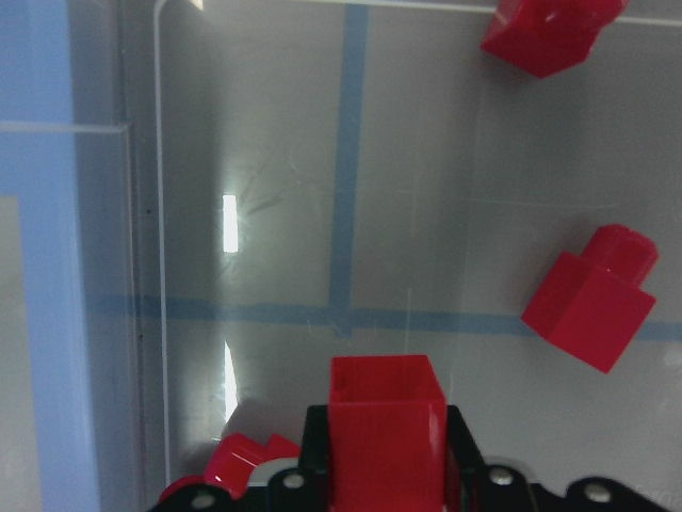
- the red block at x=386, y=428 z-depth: 130 mm
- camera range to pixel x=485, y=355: 239 mm
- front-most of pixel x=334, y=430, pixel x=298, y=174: pixel x=334, y=430
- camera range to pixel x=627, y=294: 196 mm
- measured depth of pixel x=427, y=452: 131 mm
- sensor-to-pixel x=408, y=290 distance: 232 mm
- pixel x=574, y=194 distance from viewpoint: 225 mm
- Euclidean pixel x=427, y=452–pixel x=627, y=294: 117 mm
